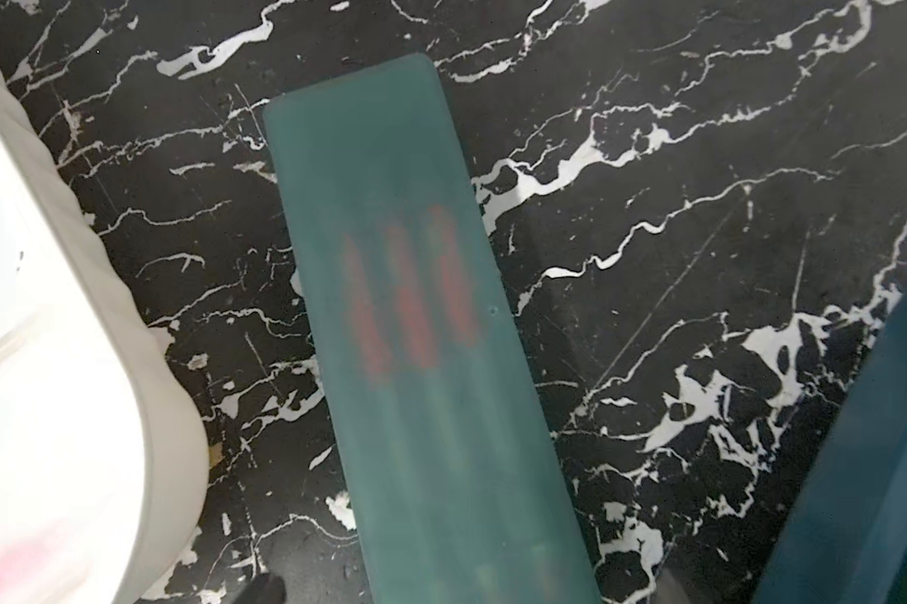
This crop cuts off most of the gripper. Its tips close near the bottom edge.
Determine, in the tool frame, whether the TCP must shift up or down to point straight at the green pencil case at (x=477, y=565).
Down.
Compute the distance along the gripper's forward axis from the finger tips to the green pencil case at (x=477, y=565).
Roughly 2.1 in.
